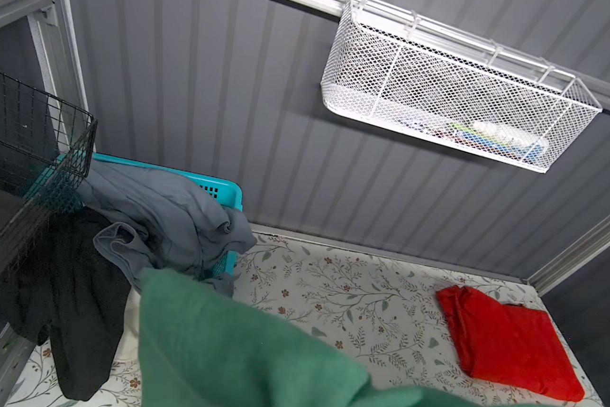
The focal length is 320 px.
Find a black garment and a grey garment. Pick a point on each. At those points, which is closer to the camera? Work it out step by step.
Black garment: pixel (61, 298), depth ≈ 42.1 cm
Grey garment: pixel (172, 229), depth ≈ 60.1 cm
Depths: 42.1 < 60.1
Closer: black garment
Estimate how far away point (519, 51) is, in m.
0.52
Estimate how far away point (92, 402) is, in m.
0.46
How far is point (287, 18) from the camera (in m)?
0.50
